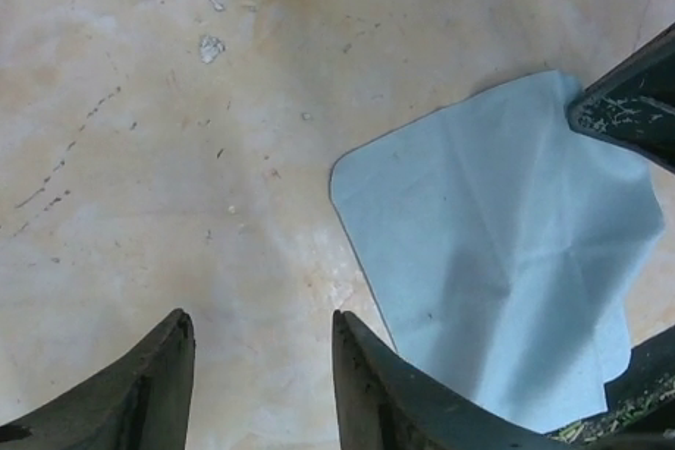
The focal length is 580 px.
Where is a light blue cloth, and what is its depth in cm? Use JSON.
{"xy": [505, 229], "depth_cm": 21.6}
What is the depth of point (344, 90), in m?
0.198
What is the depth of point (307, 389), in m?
0.199
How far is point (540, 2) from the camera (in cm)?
21.7
